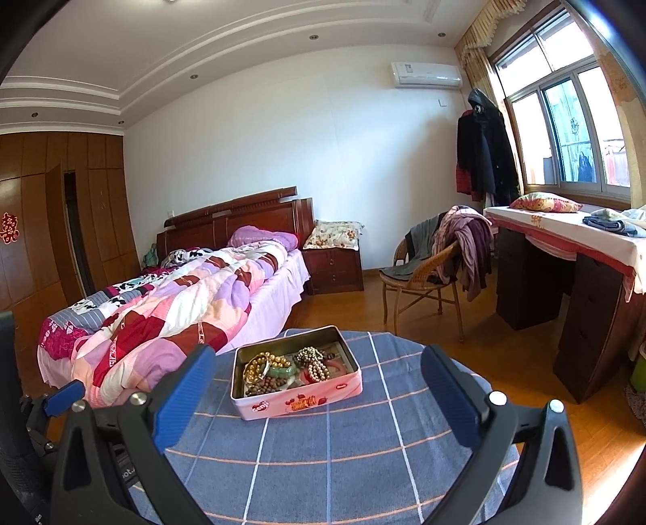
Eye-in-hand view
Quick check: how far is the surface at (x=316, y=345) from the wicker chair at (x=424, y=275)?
about 86.5 centimeters

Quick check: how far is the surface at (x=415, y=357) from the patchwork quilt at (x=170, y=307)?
about 95.6 centimeters

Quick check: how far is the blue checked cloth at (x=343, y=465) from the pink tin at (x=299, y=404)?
about 12.1 centimeters

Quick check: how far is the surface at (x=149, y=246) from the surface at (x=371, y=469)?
about 375.0 centimeters

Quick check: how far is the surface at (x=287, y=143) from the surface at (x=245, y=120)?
about 61.0 centimeters

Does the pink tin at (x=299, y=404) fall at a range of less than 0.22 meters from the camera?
nope

